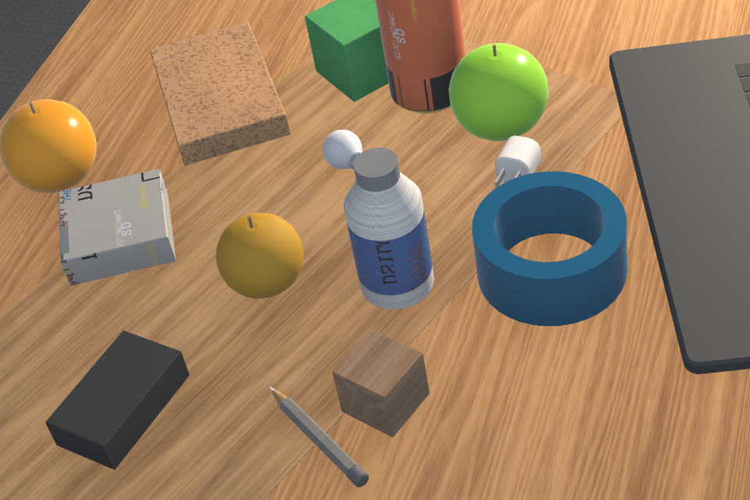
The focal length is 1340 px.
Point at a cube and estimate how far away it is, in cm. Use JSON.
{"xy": [348, 46], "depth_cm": 109.5}
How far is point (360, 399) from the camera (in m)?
0.871
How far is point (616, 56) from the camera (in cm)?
111.0
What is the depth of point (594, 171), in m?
1.033
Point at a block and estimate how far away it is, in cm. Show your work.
Location: (381, 382)
Edges: (352, 416), (410, 347)
Apparent span = sqrt((410 - 352)^2 + (416 - 347)^2) = 90 px
Real span: about 6.2 cm
Depth = focal length * real span / apparent span = 1340 * 6.2 / 90 = 92.3 cm
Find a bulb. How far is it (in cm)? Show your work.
Location: (341, 149)
Edges: (334, 166), (349, 131)
Apparent span = sqrt((349 - 334)^2 + (166 - 131)^2) = 38 px
Real span: about 3.0 cm
Depth = focal length * real span / apparent span = 1340 * 3.0 / 38 = 105.8 cm
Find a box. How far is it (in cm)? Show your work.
Location: (118, 399)
Edges: (75, 452), (160, 343)
Apparent span = sqrt((160 - 75)^2 + (452 - 343)^2) = 138 px
Real span: about 9.3 cm
Depth = focal length * real span / apparent span = 1340 * 9.3 / 138 = 90.3 cm
